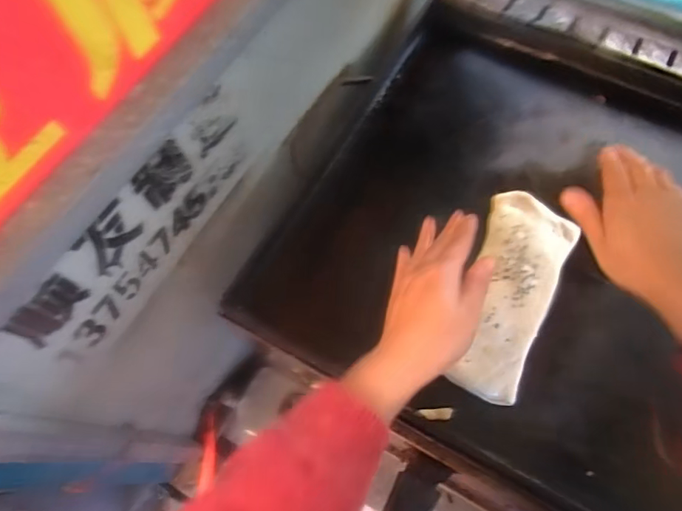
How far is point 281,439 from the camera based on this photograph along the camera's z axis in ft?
0.97

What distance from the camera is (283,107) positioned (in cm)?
51.3

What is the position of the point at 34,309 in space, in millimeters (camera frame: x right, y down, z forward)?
(-207, 36, 326)

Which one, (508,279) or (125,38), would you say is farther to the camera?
(508,279)

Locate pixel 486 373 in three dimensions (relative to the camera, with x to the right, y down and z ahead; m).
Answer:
(0.137, 0.111, 0.452)

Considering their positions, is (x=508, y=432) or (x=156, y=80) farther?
(x=508, y=432)

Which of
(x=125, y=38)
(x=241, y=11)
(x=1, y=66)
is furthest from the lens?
(x=241, y=11)

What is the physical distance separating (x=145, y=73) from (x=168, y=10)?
41mm

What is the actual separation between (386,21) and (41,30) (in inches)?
19.03

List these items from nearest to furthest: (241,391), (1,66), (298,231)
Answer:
(1,66)
(298,231)
(241,391)

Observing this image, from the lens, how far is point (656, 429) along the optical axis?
0.44m

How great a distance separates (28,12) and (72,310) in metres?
0.21

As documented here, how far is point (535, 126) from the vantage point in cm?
59.8

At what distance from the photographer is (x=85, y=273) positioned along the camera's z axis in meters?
0.36

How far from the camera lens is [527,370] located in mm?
463

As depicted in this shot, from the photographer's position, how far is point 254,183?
534 mm

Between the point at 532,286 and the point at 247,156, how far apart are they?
0.32 meters

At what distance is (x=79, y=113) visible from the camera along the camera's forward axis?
0.28m

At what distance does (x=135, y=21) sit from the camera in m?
0.29

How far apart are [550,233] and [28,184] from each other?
0.47 meters

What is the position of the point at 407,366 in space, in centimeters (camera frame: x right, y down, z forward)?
(4.5, 7.5, 32.4)

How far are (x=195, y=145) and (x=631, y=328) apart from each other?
0.44m

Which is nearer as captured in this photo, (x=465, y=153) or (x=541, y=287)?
(x=541, y=287)
